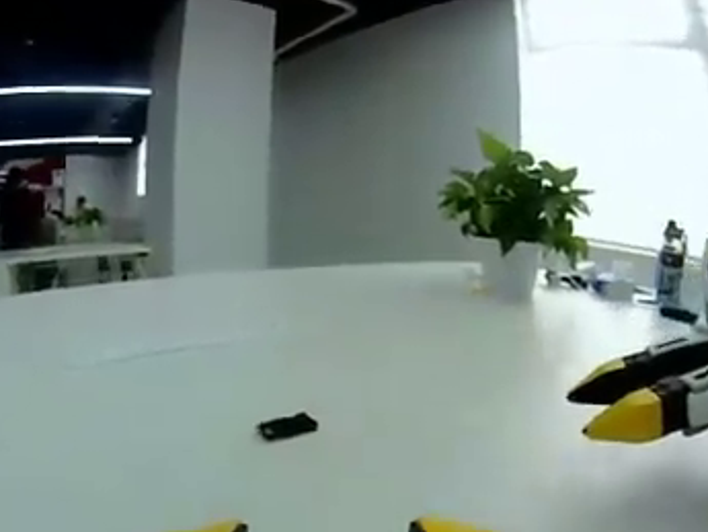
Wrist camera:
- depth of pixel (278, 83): 4.2m
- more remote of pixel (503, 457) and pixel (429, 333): Pixel (429, 333)
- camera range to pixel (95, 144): 4.5m
